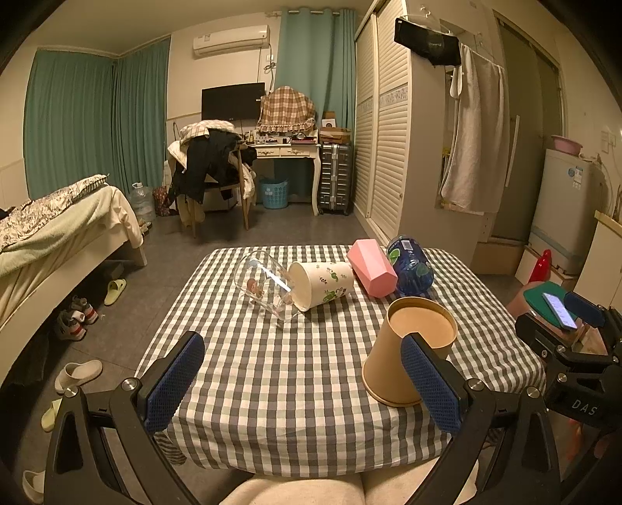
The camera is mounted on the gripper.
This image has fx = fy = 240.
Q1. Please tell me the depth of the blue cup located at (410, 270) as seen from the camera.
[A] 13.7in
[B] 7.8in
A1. A

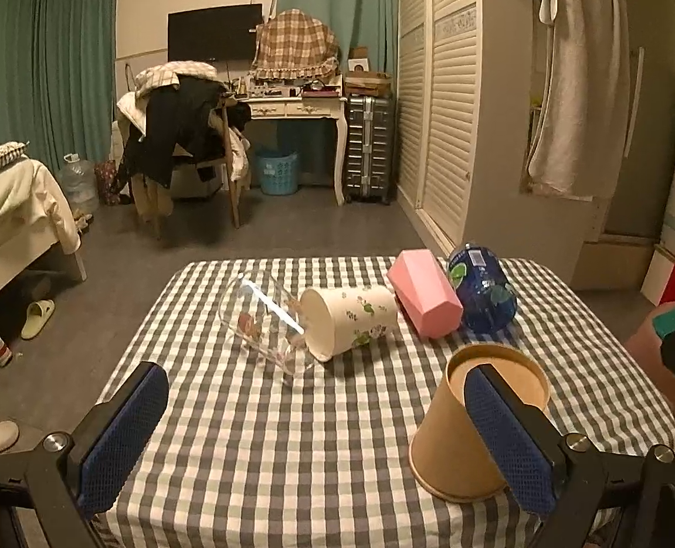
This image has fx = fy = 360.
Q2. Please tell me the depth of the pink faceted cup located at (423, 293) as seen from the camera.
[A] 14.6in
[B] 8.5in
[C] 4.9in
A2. A

